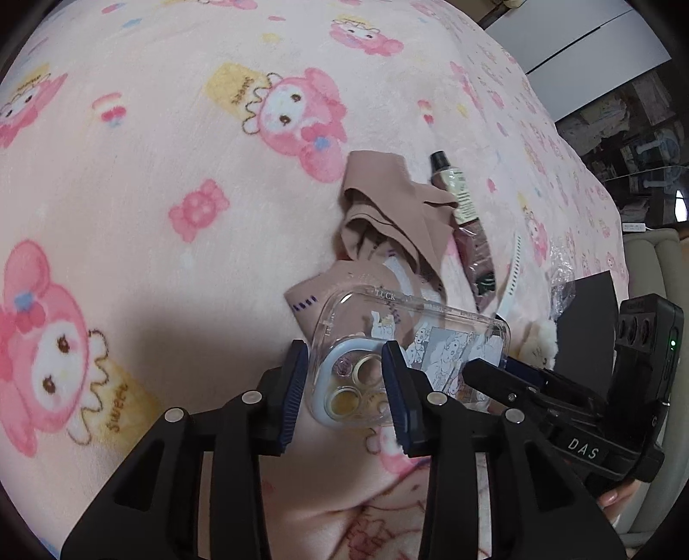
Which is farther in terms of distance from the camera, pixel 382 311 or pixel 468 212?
pixel 468 212

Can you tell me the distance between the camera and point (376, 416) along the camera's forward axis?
12.3 centimetres

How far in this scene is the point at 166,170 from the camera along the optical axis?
0.320 feet

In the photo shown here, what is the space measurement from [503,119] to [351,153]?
1.274 feet

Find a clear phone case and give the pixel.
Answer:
(409, 345)

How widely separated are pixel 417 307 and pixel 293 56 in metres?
0.197

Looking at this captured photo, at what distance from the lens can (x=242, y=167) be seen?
0.118 meters

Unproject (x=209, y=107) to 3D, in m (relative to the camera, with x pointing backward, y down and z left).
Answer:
(-0.109, -0.097, 0.074)

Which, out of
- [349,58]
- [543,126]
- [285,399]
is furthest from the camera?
[543,126]

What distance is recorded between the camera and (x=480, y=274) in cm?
20.3

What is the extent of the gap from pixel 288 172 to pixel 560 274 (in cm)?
41.1

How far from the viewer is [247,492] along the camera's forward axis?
0.043 m

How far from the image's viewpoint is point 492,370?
5.56 inches

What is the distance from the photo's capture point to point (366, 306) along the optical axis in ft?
0.421

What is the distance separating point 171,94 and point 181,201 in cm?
7.3

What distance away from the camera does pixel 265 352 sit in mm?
114

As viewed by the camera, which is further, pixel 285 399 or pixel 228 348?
pixel 228 348

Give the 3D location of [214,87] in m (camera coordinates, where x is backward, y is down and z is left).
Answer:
(-0.111, -0.115, 0.076)
